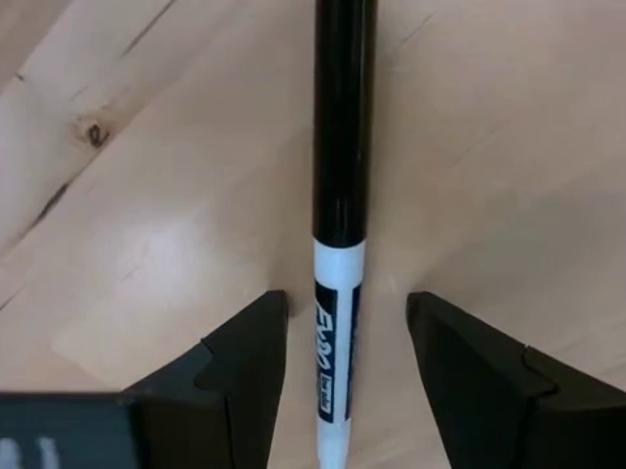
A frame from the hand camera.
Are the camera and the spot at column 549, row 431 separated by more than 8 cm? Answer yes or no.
no

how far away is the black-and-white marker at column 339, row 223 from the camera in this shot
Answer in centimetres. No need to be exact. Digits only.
8

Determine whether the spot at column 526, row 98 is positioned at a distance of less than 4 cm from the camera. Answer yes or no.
no

